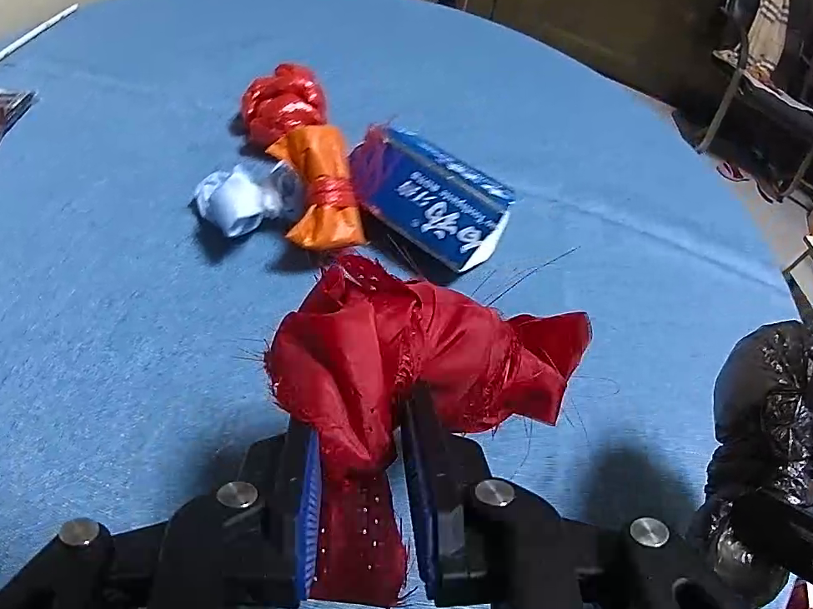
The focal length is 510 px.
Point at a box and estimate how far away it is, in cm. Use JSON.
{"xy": [447, 207], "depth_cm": 26.4}
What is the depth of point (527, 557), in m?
0.061
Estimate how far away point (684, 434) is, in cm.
22.3
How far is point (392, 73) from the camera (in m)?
0.458
